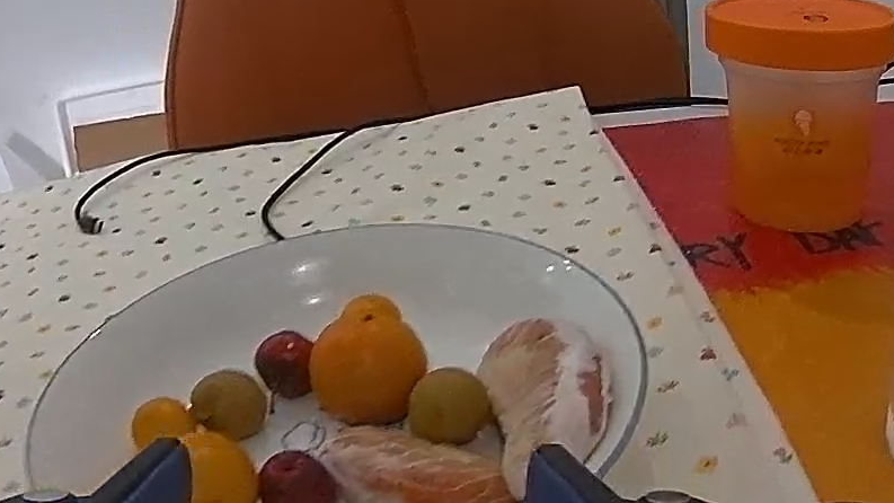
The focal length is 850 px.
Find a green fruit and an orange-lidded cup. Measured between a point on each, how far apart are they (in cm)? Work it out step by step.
Green fruit: pixel (227, 404), depth ≈ 29.1 cm
Orange-lidded cup: pixel (803, 58), depth ≈ 33.8 cm
Offset across the image ≈ 28.6 cm
Depth offset = 33.8 − 29.1 = 4.7 cm
Total distance = √(offset across the image² + depth offset²) = √(28.6² + 4.7²) = 29.0 cm
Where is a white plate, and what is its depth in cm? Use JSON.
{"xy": [458, 287], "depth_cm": 33.9}
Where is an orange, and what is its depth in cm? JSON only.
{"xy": [227, 485], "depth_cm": 23.5}
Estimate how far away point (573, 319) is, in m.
0.30
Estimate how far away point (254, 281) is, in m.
0.36
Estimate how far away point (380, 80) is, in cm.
74.6
